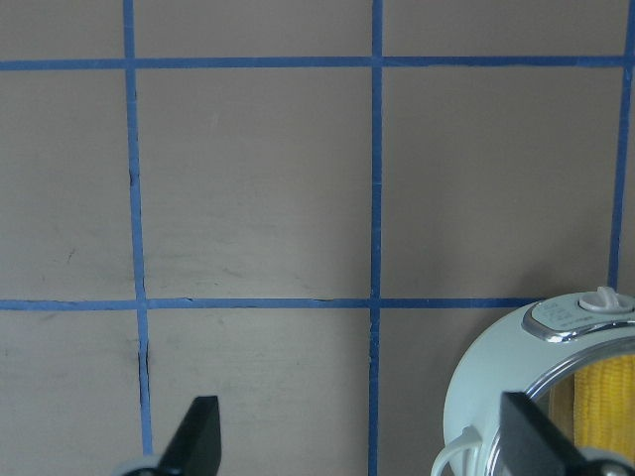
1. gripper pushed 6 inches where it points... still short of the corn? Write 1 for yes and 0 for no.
1
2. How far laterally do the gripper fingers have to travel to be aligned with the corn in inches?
8.8 inches to the right
